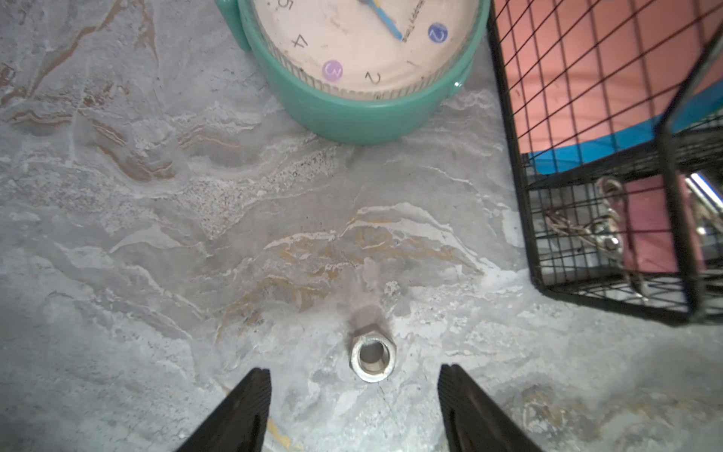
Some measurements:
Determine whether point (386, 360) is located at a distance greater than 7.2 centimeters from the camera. yes
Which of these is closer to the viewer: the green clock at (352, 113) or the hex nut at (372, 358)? the green clock
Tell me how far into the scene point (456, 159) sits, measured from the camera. 15.5 centimeters
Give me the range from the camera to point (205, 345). 14.0 centimeters
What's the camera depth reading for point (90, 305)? 13.8 centimeters
